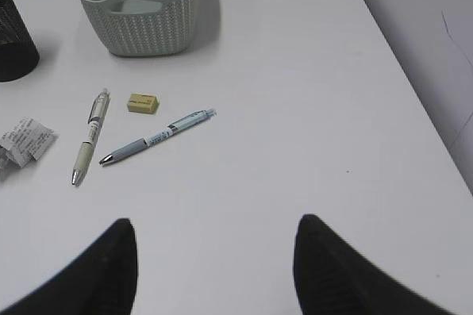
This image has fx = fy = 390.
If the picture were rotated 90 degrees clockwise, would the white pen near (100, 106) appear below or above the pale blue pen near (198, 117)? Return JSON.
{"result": "above"}
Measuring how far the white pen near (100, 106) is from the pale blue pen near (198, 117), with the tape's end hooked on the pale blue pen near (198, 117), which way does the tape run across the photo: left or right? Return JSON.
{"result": "left"}
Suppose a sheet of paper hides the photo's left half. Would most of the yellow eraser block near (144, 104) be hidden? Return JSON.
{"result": "yes"}
